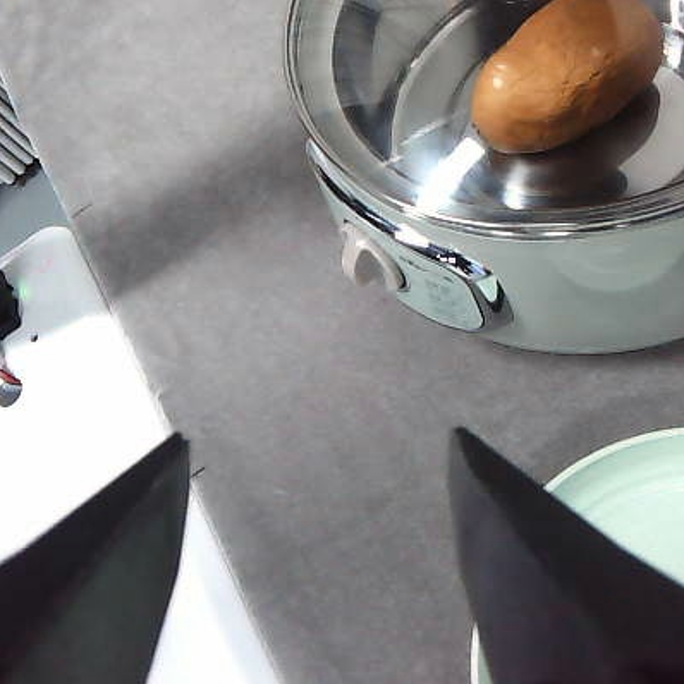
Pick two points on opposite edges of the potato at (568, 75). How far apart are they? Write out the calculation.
True size ≈ 6.0 cm
Edge pixels: (520, 27), (610, 117)
Apparent size = √((610 − 520)² + (117 − 27)²) = 127 px
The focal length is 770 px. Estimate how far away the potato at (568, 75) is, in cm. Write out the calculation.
Depth = focal length × true size ÷ apparent size = 770 × 6.0 ÷ 127 = 36.4 cm
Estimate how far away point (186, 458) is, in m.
0.127
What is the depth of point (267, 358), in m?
0.449
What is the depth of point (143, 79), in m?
0.591
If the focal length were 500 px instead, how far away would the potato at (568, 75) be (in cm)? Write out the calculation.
Depth = focal length × true size ÷ apparent size = 500 × 6.0 ÷ 127 = 23.6 cm
